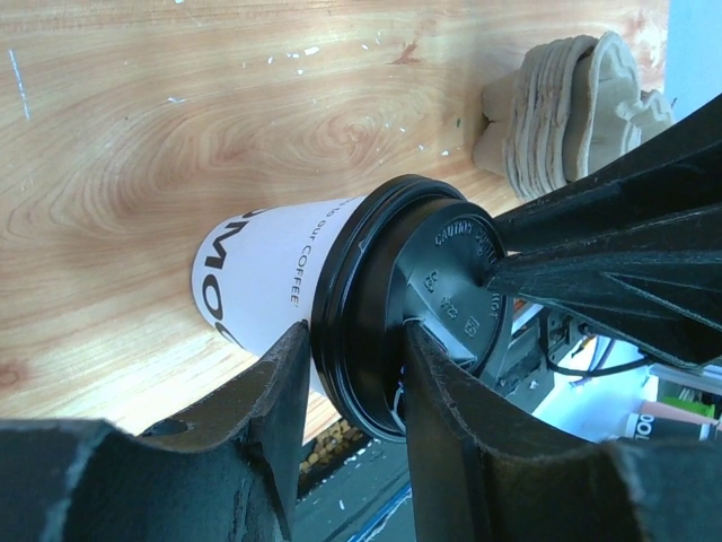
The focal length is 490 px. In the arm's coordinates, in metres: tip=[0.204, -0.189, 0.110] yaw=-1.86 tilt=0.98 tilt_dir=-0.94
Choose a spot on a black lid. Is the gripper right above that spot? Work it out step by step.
Black lid: at (416, 248)
Going straight down, the gripper lands at: (200, 282)
Error right in the picture: about 0.008 m
Error up in the picture: about 0.026 m
Picture right, in the arm's axes = (cos(yaw), sin(yaw)) = (cos(-1.86), sin(-1.86)) = (-0.285, -0.958)
Picture up, in the arm's axes = (-sin(yaw), cos(yaw)) = (0.958, -0.285)
Move = error right * picture right + error up * picture up = 0.008 * (-0.285, -0.958) + 0.026 * (0.958, -0.285) = (0.023, -0.015) m
Target = tip + move = (0.204, -0.189) + (0.023, -0.015) = (0.227, -0.204) m
Distance to move = sqrt(0.023^2 + (-0.015)^2) = 0.027 m
Lined up (within 0.02 m)? 0.027 >= 0.02, so no
